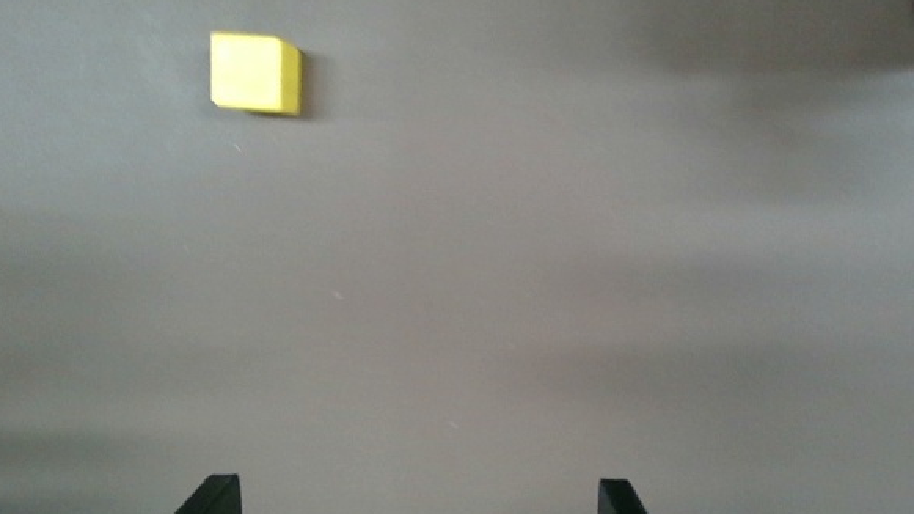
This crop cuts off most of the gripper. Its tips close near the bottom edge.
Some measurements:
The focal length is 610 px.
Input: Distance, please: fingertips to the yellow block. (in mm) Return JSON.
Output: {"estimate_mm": 361}
